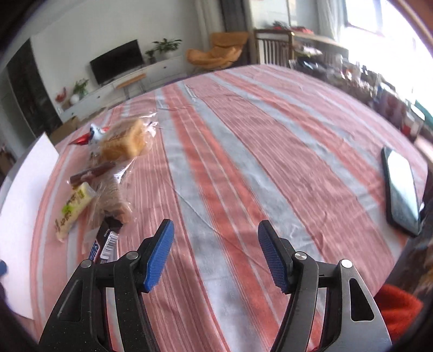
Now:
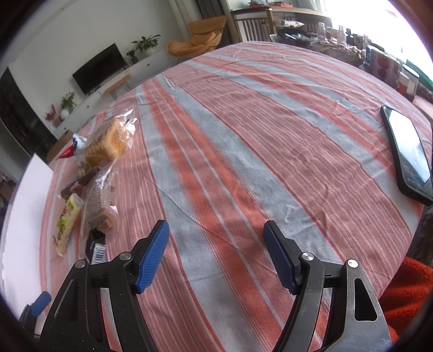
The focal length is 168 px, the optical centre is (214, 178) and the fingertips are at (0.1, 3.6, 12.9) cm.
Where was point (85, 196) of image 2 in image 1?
[98, 187]
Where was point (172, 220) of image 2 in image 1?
[190, 225]
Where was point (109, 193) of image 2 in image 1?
[125, 189]
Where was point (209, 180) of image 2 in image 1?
[227, 194]
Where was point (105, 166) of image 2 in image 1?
[123, 163]
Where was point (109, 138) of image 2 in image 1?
[131, 136]
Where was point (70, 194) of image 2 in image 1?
[81, 182]
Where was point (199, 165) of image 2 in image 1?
[218, 179]
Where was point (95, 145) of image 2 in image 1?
[116, 140]
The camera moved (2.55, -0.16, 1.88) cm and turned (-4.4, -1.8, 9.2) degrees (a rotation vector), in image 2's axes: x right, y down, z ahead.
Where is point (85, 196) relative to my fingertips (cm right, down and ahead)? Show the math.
Match in image 1: (98, 187)
Lens distortion: too large to triangulate
Depth by eye: about 17.8 cm
Right of the camera: about -17.6 cm
Down from the camera: about 2.4 cm
Offset = (right, down, depth) - fingertips = (-17.6, 2.4, 17.8) - (0.1, 3.6, 12.9) = (-17.7, -1.2, 4.9) cm
Between the fingers? no
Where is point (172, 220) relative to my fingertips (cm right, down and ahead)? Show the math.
Match in image 1: (190, 225)
Lens distortion: small
With the camera's turn undone = (190, 225) rotated by (4.4, 1.8, -9.2) degrees = (202, 214)
Parallax in x = 202 - 172 = 30 px
Pixels from centre = 202 - 214 = -12 px
Depth = (focal length * move right - pixels from centre * move ahead) / parallax = (168 * 2.55 - (-12) * 1.88) / 30 = (428.4 - (-22.56)) / 30 = 450.96 / 30 = 15.0 cm
Right of the camera: about -3.9 cm
Down from the camera: about 3.9 cm
Offset = (right, down, depth) - fingertips = (-3.9, 3.9, 15.0) - (0.1, 3.6, 12.9) = (-4.0, 0.3, 2.1) cm
Between the fingers? no
